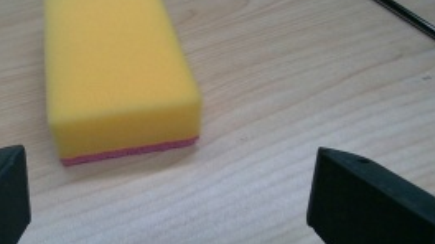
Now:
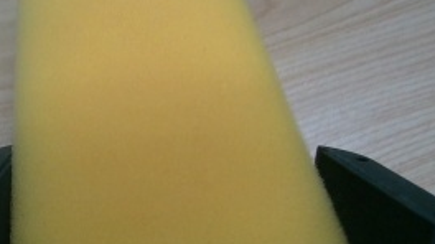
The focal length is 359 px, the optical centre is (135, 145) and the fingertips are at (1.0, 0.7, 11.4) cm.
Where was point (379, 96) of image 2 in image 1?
[254, 53]
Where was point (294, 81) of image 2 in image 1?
[205, 49]
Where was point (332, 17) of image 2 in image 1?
[229, 17]
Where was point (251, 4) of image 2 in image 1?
[182, 13]
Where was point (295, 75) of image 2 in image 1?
[206, 46]
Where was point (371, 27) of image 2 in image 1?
[252, 21]
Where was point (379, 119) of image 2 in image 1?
[252, 64]
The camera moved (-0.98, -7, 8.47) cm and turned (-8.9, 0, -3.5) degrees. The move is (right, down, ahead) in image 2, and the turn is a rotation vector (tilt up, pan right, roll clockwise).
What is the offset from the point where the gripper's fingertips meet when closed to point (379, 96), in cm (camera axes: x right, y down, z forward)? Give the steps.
Same point in image 1: (254, 53)
Lens distortion: small
Corrected for the turn = (254, 53) rotated by (8.9, 0, 3.5) degrees = (268, -1)
Parallax in x = 268 - 379 = -111 px
Pixels from centre = 268 - 135 = 133 px
Depth = (focal length * move right - pixels from centre * move ahead) / parallax = (359 * (-0.98) - 133 * 8.47) / (-111) = (-351.82 - 1126.51) / (-111) = -1478.33 / (-111) = 13.3 cm
Right of the camera: about 9.2 cm
Down from the camera: about -1.8 cm
Offset = (right, down, depth) - fingertips = (9.2, -1.8, 13.3) - (1.0, 0.7, 11.4) = (8.2, -2.5, 1.9) cm
Between the fingers? no
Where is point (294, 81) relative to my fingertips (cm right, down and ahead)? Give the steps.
Same point in image 1: (205, 49)
Lens distortion: small
Corrected for the turn = (205, 49) rotated by (8.9, 0, 3.5) degrees = (217, -9)
Parallax in y = -9 - 81 = -90 px
Pixels from centre = -9 - 145 = -154 px
Depth = (focal length * move down - pixels from centre * move ahead) / parallax = (359 * (-7) - (-154) * 8.47) / (-90) = (-2513 - (-1304.38)) / (-90) = -1208.62 / (-90) = 13.4 cm
Right of the camera = (x - centre x) * depth / focal length = (294 - 135) * 13.4 / 359 = 5.9 cm
Down from the camera = (y - centre y) * depth / focal length = (81 - 145) * 13.4 / 359 = -2.4 cm
Offset = (right, down, depth) - fingertips = (5.9, -2.4, 13.4) - (1.0, 0.7, 11.4) = (4.9, -3.1, 2.0) cm
Between the fingers? no
